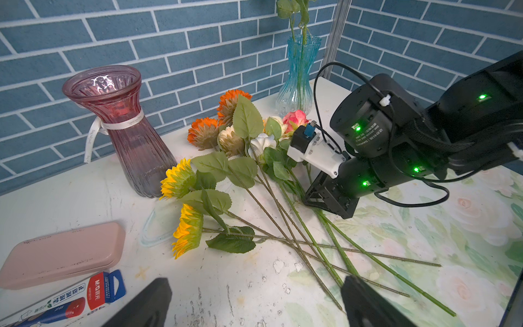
Check whether the big leaf located at (248, 121) sits less than 20 in away from the jaw tips.
1) No
2) Yes
Answer: 2) Yes
gripper pushed 30 in where it points... still short of the pink rose located at (295, 118)?
1) No
2) Yes
Answer: 1) No
from the fingertips, is the pink case located at (57, 257) under 6.5 in away
1) Yes
2) No
Answer: 2) No
Left or right of the gripper: the pink rose located at (295, 118)?
1) left
2) right
Answer: 2) right
